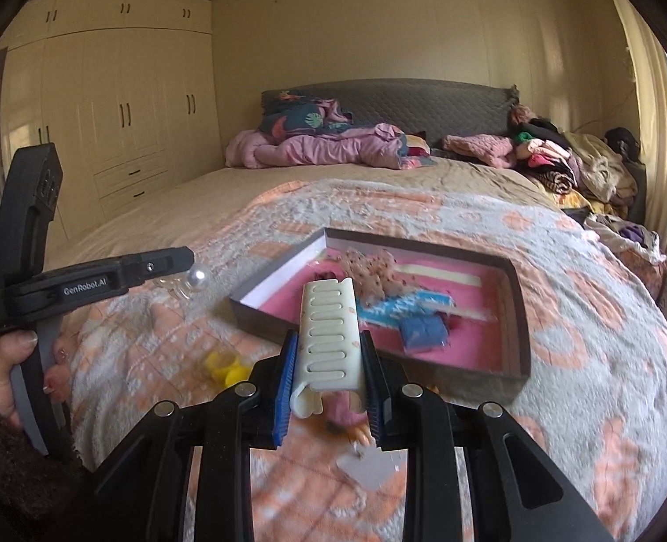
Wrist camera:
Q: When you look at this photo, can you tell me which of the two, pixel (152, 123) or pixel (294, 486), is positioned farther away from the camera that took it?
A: It would be pixel (152, 123).
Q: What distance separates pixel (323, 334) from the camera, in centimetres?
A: Approximately 11.0 cm.
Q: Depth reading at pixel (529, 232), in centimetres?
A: Pixel (529, 232) sits about 50.5 cm away.
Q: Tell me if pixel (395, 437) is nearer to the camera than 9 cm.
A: Yes
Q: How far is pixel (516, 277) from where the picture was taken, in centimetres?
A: 28.4 cm or so.
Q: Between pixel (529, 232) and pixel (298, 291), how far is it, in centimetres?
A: About 54.0 cm.
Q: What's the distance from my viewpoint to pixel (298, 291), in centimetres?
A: 34.8 cm, roughly.
